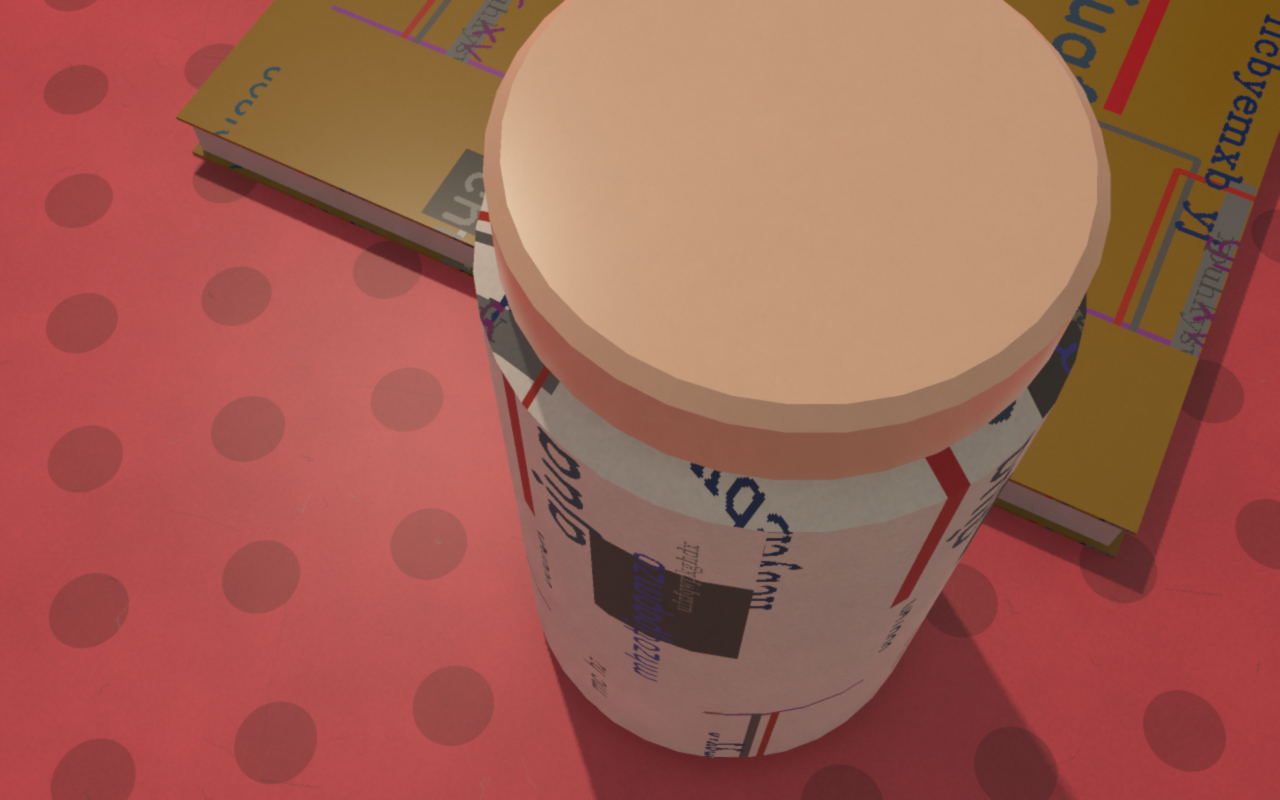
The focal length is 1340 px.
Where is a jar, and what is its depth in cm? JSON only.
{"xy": [773, 334], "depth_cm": 13.0}
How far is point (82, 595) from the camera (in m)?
0.255
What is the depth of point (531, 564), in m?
0.215
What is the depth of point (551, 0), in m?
0.309
